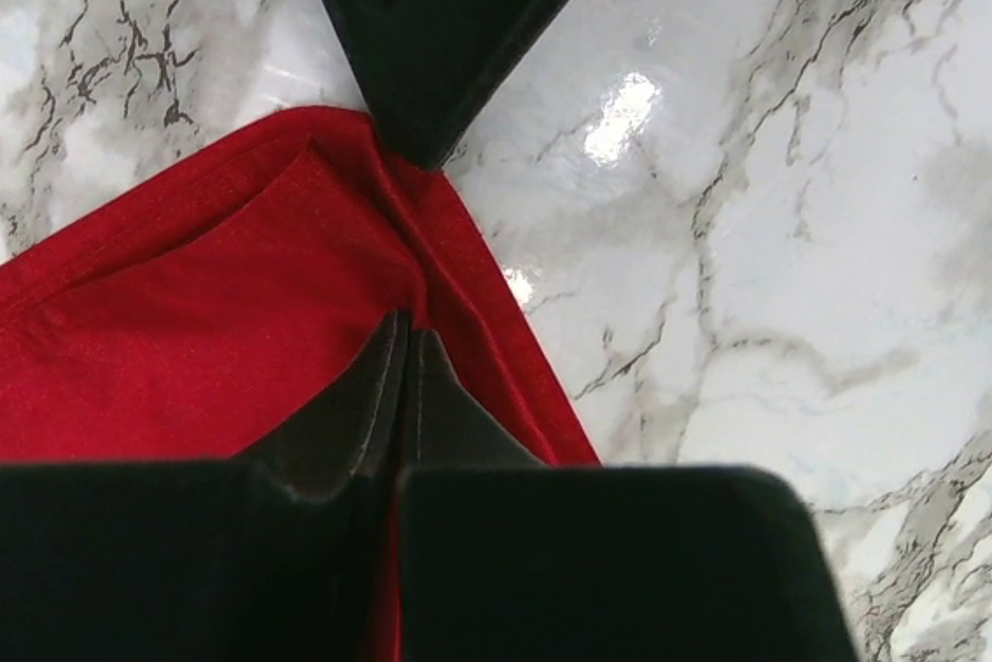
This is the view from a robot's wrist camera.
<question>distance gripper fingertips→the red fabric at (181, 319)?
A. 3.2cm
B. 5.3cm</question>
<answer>B</answer>
